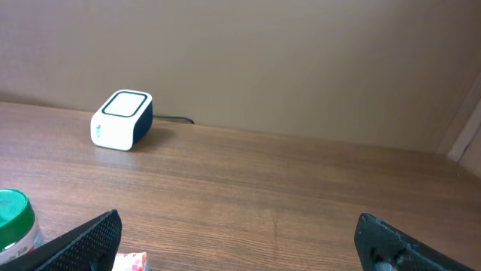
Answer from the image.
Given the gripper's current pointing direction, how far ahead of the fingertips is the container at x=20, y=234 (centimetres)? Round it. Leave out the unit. 9
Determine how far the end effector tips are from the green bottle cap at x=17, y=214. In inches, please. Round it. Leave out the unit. 9
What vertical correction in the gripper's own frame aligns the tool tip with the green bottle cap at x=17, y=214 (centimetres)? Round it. 8 down
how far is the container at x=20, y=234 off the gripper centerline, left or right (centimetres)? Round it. 19 left
